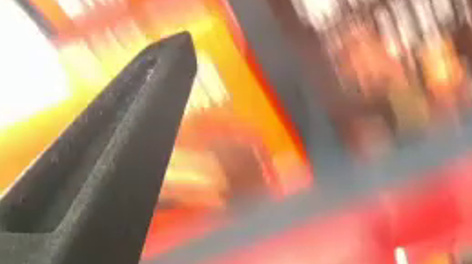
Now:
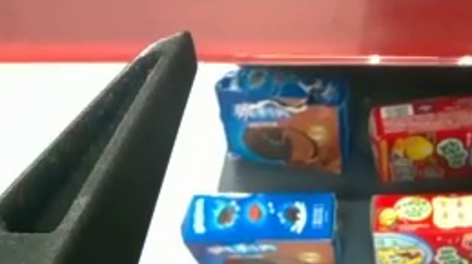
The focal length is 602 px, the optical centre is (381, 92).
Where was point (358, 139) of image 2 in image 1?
out of view
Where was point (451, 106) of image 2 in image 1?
hidden
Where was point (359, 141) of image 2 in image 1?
out of view
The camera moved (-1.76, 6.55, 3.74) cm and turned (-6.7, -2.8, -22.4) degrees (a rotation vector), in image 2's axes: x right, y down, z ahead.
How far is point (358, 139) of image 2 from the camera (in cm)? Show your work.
Match in image 1: out of view, so can't triangulate
Depth ≈ 67.3 cm
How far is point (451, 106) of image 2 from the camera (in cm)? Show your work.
Match in image 1: hidden, so can't triangulate
Depth ≈ 61.3 cm
